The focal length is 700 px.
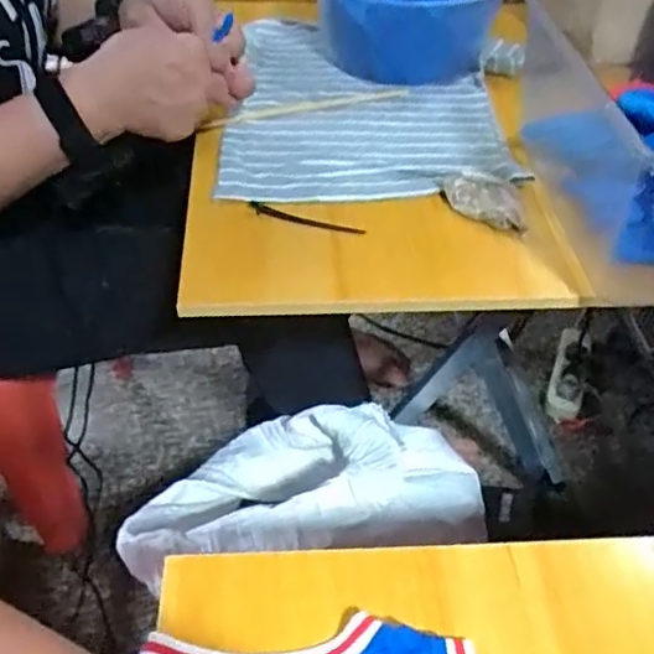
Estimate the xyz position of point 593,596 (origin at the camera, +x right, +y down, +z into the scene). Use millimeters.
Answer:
(161, 163, 421)

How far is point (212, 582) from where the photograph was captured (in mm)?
414

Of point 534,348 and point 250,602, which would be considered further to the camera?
point 534,348

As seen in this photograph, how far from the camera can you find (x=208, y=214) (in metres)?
0.623

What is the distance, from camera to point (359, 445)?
76.1 centimetres

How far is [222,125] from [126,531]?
42.1cm

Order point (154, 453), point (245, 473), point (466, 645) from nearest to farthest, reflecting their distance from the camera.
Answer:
point (466, 645)
point (245, 473)
point (154, 453)

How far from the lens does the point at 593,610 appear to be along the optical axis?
0.417m

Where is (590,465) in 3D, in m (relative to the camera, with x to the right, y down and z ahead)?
(0.438, 0.230, 1.162)

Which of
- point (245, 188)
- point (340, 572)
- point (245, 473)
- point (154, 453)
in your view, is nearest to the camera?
point (340, 572)

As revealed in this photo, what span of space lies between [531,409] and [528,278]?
0.602 m

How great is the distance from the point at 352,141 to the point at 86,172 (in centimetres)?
26.0

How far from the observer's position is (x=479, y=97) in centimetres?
81.6

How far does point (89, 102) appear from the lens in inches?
21.88

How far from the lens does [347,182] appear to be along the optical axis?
2.167ft

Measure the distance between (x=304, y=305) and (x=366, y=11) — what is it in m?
0.424

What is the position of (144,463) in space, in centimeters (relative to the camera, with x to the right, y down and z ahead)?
(-27.9, 20.9, 106.6)

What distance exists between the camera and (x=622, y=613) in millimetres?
416

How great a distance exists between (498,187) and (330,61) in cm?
33.6

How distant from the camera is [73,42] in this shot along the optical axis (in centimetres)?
77.7

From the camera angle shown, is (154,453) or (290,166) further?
(154,453)

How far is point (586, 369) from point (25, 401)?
0.911 meters
